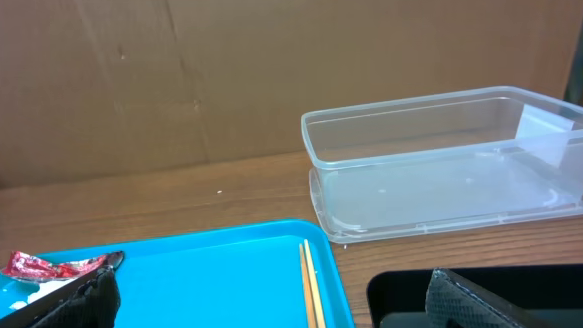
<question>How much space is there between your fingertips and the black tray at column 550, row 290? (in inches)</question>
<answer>Looks like 11.1 inches.</answer>
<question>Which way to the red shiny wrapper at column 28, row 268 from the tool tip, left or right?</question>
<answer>I'm going with left.</answer>
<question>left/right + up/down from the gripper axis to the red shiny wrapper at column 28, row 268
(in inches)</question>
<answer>Move 11.0 inches to the left and 7.4 inches down.</answer>
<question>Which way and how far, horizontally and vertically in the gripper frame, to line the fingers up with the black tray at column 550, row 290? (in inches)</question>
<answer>In the end effector's frame, pointing the fingers straight at the black tray at column 550, row 290 calls for a shift of 8.7 inches to the right and 4.9 inches down.</answer>
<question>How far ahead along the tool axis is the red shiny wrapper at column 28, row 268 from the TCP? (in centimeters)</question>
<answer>About 21.1 centimeters, forward only.</answer>
